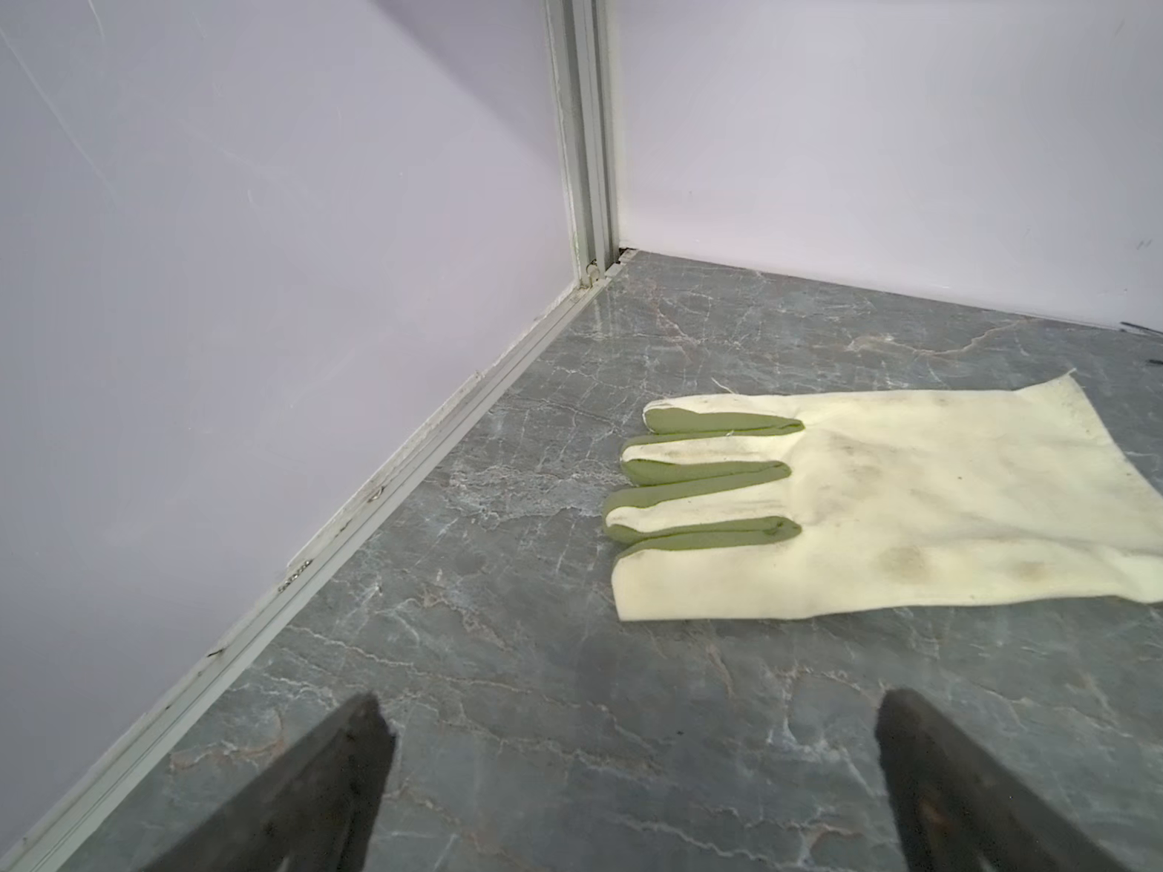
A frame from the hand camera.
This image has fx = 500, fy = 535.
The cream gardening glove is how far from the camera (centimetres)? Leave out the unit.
23.9
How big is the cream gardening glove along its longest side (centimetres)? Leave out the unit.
26.5
